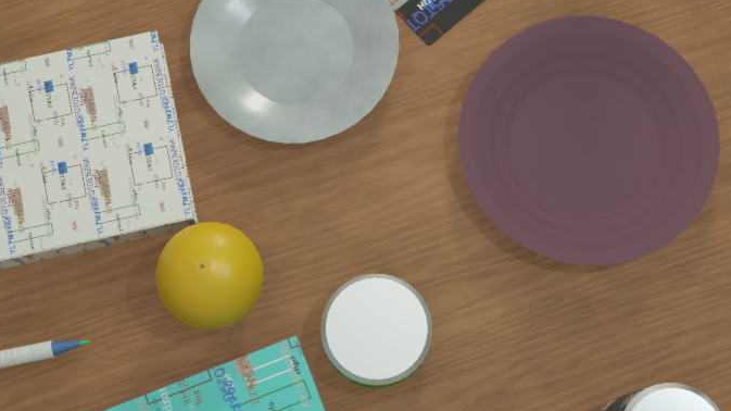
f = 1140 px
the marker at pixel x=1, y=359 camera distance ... 88 centimetres.
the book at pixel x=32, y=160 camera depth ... 91 centimetres.
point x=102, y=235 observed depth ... 89 centimetres.
